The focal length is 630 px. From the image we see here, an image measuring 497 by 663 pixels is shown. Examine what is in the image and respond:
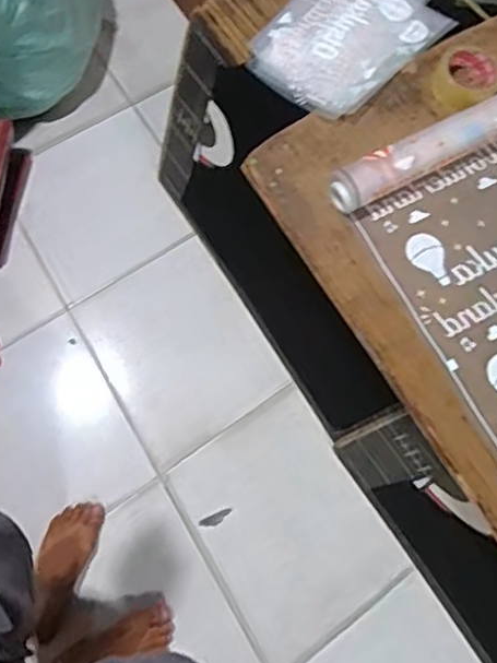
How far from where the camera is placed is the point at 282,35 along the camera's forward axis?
959mm

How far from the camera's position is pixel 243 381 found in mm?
1447

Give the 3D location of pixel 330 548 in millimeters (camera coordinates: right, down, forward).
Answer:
(150, 392, 1387)

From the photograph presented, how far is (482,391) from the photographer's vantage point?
2.804 feet

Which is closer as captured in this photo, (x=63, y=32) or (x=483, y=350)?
(x=483, y=350)

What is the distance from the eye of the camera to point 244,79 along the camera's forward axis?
105.5cm

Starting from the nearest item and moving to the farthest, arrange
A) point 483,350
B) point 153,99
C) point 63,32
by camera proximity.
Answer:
point 483,350 < point 63,32 < point 153,99

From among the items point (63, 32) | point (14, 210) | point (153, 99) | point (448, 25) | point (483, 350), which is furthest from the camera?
point (153, 99)

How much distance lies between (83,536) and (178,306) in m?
0.49

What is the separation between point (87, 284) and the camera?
146.0 centimetres

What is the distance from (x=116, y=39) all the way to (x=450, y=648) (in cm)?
158.4

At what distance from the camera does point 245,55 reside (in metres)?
0.96

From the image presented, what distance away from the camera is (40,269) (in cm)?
144.8

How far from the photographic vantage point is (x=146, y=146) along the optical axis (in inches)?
62.52

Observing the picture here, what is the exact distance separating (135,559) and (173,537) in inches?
3.16

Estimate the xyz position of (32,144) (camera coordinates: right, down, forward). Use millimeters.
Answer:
(-562, -479, 1524)

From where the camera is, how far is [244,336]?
1465 mm

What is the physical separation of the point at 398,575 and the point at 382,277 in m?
0.72

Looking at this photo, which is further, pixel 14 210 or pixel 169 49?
pixel 169 49

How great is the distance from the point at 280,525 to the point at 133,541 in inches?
11.41

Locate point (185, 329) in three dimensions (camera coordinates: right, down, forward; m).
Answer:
(-0.147, -0.017, 1.464)

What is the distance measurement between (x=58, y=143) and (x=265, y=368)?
771mm
